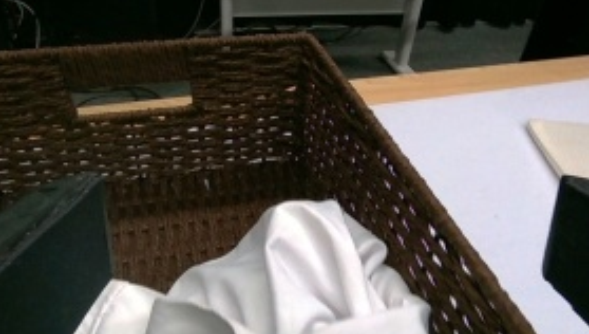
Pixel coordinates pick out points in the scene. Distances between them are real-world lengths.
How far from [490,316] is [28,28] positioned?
173.4 cm

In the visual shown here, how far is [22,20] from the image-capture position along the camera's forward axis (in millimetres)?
1490

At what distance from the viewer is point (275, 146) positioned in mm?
367

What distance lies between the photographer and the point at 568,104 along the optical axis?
517mm

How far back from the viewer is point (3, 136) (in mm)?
296

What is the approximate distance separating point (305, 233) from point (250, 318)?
42mm

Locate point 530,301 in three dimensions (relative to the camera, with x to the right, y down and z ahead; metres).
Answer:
(0.158, 0.090, 0.308)

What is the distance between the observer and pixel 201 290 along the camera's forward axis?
0.198 m

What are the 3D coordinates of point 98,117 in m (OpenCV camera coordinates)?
(-0.135, -0.034, 0.312)

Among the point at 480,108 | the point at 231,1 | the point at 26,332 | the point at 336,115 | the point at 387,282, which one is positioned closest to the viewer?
the point at 26,332

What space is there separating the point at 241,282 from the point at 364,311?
0.052 m

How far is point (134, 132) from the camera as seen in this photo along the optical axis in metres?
0.324

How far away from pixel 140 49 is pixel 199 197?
0.113 m

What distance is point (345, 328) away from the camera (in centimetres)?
16.1

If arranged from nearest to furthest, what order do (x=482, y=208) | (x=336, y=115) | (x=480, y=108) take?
(x=336, y=115), (x=482, y=208), (x=480, y=108)

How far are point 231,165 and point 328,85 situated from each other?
0.365 ft

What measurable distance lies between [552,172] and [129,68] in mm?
370

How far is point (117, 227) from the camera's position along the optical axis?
31.2cm

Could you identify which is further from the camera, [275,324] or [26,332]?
[275,324]

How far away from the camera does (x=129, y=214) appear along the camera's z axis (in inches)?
12.67

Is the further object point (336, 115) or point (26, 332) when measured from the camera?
point (336, 115)

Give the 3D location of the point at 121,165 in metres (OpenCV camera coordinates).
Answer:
(-0.128, -0.001, 0.335)

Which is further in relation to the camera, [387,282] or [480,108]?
[480,108]
